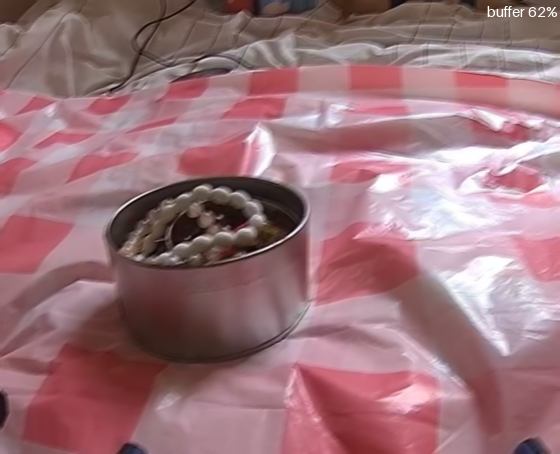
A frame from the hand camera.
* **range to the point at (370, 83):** 46 centimetres.
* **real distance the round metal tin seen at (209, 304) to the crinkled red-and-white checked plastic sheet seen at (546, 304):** 14 centimetres.
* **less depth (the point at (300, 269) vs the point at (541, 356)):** The point at (541, 356).
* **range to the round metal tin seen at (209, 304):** 18 centimetres.
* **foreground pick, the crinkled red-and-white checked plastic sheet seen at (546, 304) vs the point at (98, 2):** The crinkled red-and-white checked plastic sheet seen at (546, 304).
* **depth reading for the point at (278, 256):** 18 centimetres.
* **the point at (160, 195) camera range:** 24 centimetres.
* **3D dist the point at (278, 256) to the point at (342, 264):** 6 centimetres.
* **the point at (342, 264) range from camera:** 23 centimetres.
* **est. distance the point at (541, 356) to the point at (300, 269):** 11 centimetres.
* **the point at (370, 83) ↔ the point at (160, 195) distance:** 30 centimetres.
